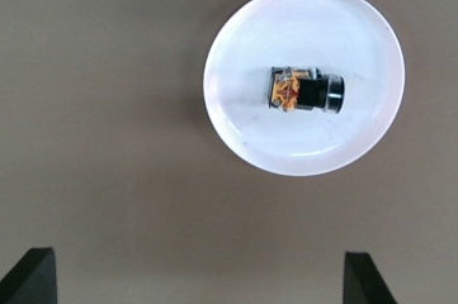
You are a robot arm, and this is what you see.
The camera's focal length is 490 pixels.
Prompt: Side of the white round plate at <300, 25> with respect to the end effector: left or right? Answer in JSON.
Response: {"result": "right"}

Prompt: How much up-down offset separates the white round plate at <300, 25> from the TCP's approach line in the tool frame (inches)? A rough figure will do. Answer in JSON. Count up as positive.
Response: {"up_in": 3}

